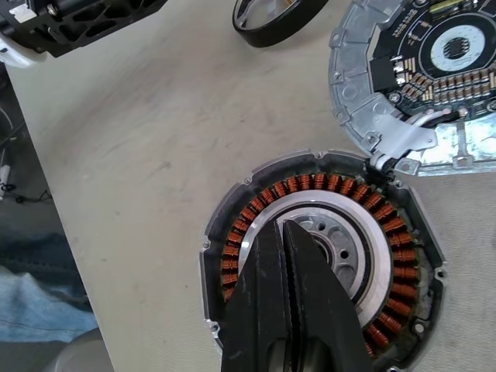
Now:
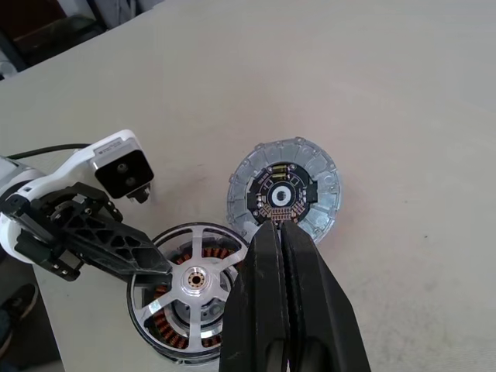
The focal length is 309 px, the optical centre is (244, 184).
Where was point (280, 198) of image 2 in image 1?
[456, 54]
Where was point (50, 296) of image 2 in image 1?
[84, 260]
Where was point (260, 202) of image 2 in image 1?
[401, 74]
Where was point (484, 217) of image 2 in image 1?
out of view
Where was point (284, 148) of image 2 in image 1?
out of view
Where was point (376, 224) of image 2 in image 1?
out of view
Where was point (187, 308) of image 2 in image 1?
hidden
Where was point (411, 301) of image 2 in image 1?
out of view
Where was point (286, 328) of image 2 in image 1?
on the gripper
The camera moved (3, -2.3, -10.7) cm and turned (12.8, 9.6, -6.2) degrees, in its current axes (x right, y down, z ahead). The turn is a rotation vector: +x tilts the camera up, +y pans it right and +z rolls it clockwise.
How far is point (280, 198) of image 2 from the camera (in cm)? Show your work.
In image 1: (456, 54)
Lens distortion: small
Without the rotation = (456, 54) rotated by (-12.8, -9.6, 6.2) degrees = (386, 155)
Shift in x = 386 - 280 = 106 px
Pixels from centre = 386 - 244 = 142 px
Depth = (focal length × move right - pixels from centre × move ahead) / shift = (309 × 3 - 142 × (-10.7)) / 106 = (927 - (-1519.4)) / 106 = 2446.4 / 106 = 23.1 cm
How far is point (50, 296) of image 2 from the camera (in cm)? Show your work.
In image 1: (84, 260)
Lens distortion: small
Without the rotation = (84, 260) rotated by (-12.8, -9.6, 6.2) degrees = (-20, 328)
Shift in x = -20 - 50 = -70 px
Pixels from centre = -20 - 244 = -264 px
Depth = (focal length × move right - pixels from centre × move ahead) / shift = (309 × 3 - (-264) × (-10.7)) / (-70) = (927 - 2824.8) / (-70) = -1897.8 / (-70) = 27.1 cm
